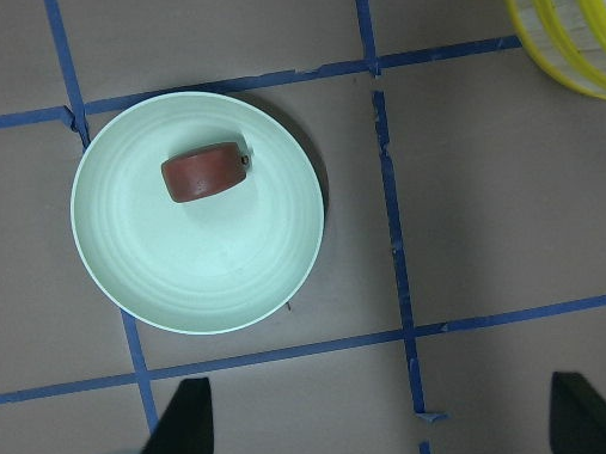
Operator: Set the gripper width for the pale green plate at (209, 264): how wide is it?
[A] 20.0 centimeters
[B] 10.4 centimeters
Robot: [A] 20.0 centimeters
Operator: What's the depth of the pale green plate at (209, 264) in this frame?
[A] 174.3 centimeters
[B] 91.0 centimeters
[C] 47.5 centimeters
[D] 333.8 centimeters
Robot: [C] 47.5 centimeters
